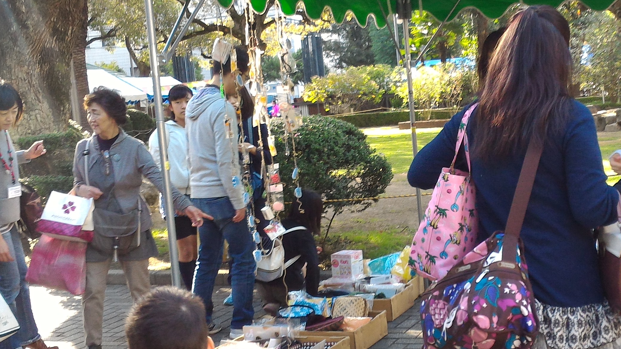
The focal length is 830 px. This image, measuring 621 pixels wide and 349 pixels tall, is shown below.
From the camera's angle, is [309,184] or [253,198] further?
[309,184]

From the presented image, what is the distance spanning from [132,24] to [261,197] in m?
25.3

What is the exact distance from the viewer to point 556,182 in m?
2.35

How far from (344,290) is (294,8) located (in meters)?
2.19

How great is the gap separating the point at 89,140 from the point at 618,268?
14.0ft

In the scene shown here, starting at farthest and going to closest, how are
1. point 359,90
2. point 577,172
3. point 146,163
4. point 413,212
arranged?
point 359,90
point 413,212
point 146,163
point 577,172

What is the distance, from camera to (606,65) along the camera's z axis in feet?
72.2

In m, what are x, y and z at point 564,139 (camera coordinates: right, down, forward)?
(0.73, -0.10, 2.31)

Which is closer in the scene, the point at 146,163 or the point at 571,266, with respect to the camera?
the point at 571,266

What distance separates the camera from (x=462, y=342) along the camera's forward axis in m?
2.30

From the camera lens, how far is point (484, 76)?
10.6 feet

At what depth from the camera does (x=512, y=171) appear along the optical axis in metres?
2.41

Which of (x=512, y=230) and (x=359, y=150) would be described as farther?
(x=359, y=150)

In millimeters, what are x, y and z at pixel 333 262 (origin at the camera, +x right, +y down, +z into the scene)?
(186, 699, 6600)

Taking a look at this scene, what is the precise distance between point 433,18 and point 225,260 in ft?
10.3

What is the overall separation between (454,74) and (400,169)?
1161 cm

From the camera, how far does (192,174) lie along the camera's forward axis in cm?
579

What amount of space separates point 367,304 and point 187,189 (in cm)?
174

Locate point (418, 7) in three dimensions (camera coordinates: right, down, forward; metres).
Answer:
(0.88, -1.36, 6.69)

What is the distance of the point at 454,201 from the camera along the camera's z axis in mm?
2597

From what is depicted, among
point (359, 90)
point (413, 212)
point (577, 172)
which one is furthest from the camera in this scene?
point (359, 90)

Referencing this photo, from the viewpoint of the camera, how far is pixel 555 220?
236 centimetres

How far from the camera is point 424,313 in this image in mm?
2461
